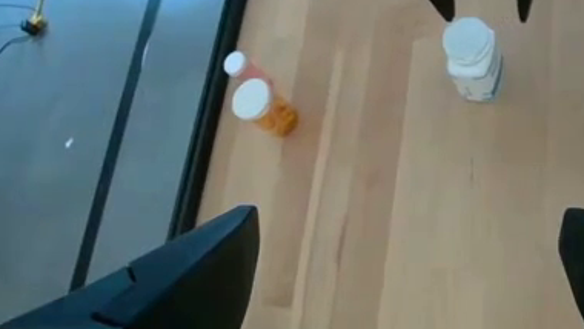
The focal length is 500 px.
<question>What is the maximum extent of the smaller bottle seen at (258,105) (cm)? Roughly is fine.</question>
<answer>Around 8 cm</answer>
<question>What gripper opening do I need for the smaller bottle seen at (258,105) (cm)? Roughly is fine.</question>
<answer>Around 4 cm</answer>
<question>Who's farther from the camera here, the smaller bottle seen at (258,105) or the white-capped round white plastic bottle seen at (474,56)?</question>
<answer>The smaller bottle</answer>
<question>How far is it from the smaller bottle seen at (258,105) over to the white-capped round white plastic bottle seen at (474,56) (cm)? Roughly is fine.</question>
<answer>Around 22 cm</answer>
